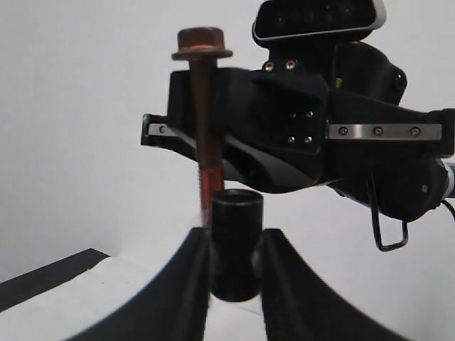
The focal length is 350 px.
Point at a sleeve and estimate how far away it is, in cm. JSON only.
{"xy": [236, 242], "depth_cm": 10.4}
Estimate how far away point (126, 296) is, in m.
0.714
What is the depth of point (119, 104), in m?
0.770
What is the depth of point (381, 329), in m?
0.064
